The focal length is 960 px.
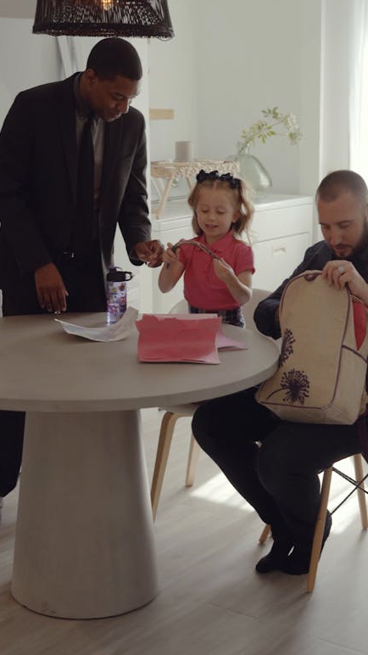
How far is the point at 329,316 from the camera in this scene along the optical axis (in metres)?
2.36

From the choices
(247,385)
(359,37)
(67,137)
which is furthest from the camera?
(359,37)

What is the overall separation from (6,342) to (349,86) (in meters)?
2.82

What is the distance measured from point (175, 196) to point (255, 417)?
102 inches

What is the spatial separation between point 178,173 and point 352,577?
7.69ft

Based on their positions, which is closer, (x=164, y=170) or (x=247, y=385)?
(x=247, y=385)

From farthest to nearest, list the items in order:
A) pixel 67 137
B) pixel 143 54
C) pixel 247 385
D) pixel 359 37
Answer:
pixel 359 37, pixel 143 54, pixel 67 137, pixel 247 385

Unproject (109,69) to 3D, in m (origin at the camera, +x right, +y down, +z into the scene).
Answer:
(-0.21, -0.72, 2.67)

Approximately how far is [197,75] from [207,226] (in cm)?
265

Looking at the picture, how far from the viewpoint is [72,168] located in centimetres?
285

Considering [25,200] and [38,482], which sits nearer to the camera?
[38,482]

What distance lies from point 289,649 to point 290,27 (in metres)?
3.64

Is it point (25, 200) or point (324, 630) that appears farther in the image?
point (25, 200)

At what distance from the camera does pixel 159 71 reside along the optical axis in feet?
16.9

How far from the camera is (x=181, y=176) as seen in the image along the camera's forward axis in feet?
14.8

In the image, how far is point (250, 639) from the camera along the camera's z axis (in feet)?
7.57

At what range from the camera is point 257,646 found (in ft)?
7.46

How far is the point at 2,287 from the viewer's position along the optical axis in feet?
9.82

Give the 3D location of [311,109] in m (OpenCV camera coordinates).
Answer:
(0.65, -1.12, 4.88)

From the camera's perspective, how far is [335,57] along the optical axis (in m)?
4.75

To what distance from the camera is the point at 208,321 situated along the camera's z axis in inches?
91.3

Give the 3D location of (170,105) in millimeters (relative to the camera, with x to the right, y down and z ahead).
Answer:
(-72, -1222, 5265)

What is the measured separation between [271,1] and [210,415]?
10.2 feet
